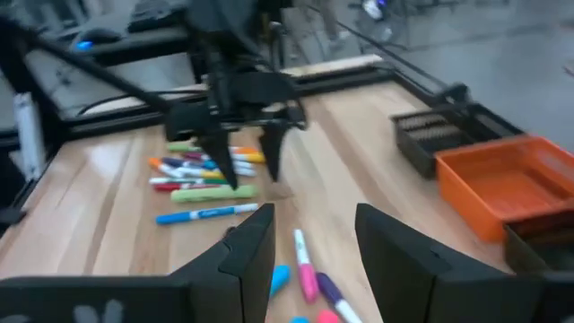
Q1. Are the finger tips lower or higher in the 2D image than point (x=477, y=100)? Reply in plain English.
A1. In the 2D image, the finger tips appear lower than point (x=477, y=100).

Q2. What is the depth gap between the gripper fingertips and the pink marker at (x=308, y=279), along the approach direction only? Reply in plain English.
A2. The fingertips would draw even with the pink marker at (x=308, y=279) after a forward move of 14.4 cm.

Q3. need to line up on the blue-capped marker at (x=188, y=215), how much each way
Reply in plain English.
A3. Getting the TCP in line with the blue-capped marker at (x=188, y=215) takes 14.4 cm to the left and 14.7 cm down.

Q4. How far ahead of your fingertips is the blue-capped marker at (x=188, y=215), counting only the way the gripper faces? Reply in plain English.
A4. The along-axis distance from the fingertips to the blue-capped marker at (x=188, y=215) works out to 24.2 cm.

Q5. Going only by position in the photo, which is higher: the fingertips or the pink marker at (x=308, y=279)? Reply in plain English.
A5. In the photo, the fingertips appear higher than the pink marker at (x=308, y=279).

